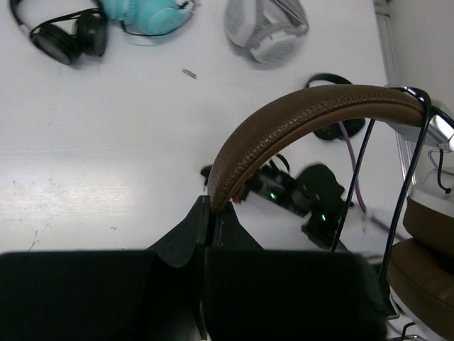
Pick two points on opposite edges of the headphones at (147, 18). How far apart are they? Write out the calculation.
True size ≈ 15.3 cm
Opposite edges: (109, 18), (189, 18)
Size in pixels = 189 - 109 = 80 px
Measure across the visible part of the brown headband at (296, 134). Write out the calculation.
True size ≈ 9.0 cm
Opposite edges: (210, 171), (398, 91)
Size in pixels = √((398 - 210)² + (171 - 91)²) = 204 px
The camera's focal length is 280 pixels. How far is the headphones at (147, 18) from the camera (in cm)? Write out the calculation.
Depth = focal length × true size / size in pixels = 280 × 15.3 / 80 = 53.5 cm
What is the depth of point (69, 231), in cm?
46.3
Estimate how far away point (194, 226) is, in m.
0.10
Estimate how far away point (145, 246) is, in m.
0.50
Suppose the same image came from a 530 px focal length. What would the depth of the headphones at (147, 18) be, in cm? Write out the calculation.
Depth = focal length × true size / size in pixels = 530 × 15.3 / 80 = 101.4 cm
